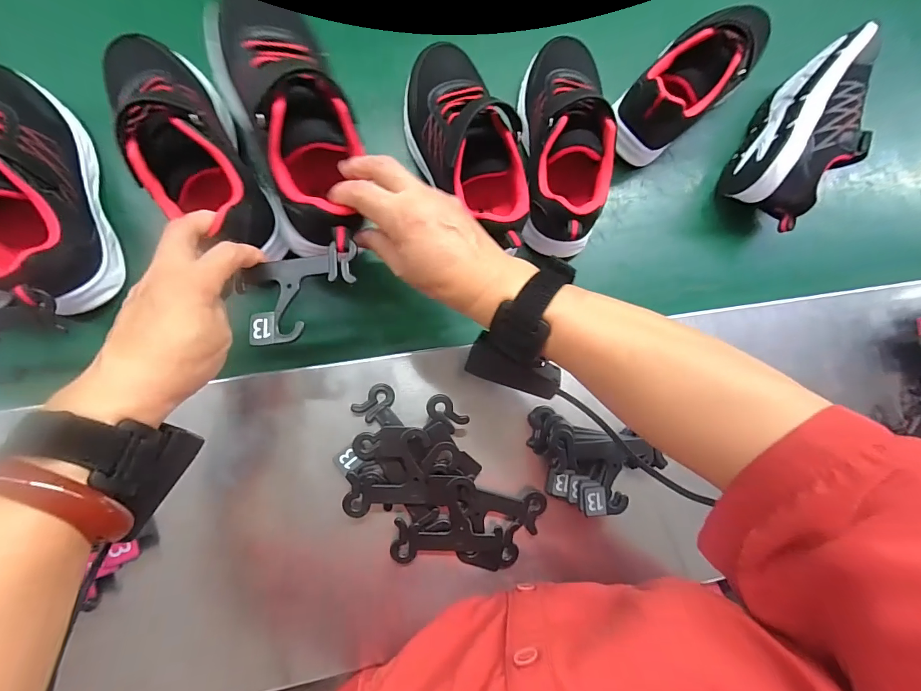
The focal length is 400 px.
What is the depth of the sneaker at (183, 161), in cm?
32.0
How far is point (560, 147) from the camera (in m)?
0.348
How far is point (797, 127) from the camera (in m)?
0.378
